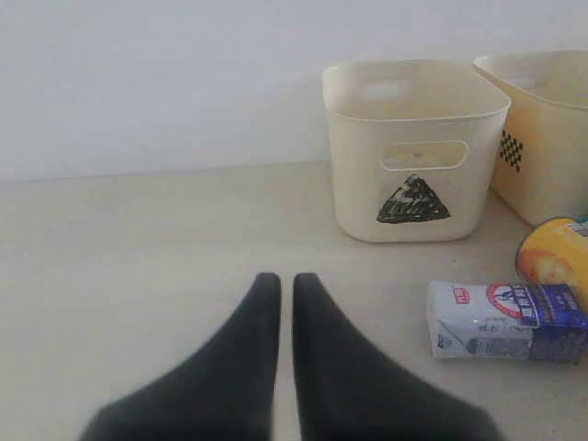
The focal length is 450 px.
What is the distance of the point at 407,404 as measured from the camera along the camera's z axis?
5.9 centimetres

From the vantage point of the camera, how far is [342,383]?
0.07m

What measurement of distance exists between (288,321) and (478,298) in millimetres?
258

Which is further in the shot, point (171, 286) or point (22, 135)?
point (22, 135)

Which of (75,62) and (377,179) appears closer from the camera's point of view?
(377,179)

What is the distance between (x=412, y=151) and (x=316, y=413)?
1.417ft

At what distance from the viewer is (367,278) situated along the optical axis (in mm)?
436

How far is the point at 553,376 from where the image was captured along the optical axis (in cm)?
32.8

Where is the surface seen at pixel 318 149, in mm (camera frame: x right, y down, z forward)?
(40, -78, 691)

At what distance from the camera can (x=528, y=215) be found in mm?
497

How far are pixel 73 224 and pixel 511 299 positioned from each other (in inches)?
19.26

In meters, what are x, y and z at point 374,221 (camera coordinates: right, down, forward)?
(0.086, 0.023, 0.470)

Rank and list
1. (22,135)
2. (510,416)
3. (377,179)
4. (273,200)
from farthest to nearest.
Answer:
(22,135)
(273,200)
(377,179)
(510,416)

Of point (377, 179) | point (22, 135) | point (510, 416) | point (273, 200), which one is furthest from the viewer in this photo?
point (22, 135)

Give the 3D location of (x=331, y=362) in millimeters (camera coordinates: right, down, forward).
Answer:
(6, 26, 73)

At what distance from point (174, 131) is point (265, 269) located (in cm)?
30.6

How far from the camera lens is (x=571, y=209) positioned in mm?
459

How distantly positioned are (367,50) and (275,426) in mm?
485

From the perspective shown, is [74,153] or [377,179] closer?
[377,179]

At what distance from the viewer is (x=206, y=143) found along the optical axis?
679 mm

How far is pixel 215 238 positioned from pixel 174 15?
0.30m

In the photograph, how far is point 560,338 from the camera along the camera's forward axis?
0.32 meters

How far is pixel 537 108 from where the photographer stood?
44.4 cm
